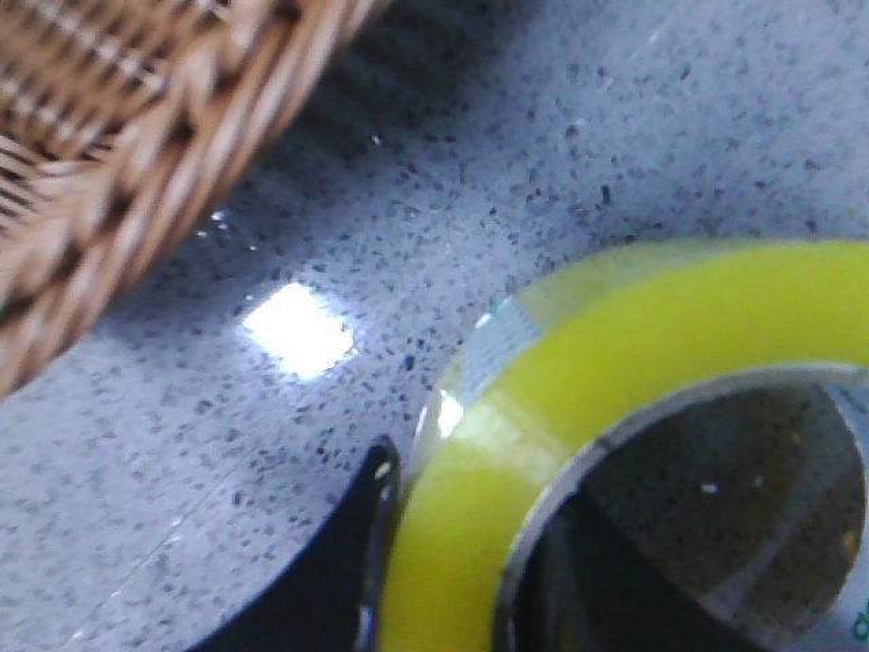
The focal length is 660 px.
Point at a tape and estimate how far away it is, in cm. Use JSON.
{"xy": [638, 325], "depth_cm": 8.2}
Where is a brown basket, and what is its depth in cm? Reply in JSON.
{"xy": [83, 98], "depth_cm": 14.3}
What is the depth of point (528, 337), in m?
0.088
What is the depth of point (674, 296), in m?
0.082
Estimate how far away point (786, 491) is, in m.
0.156
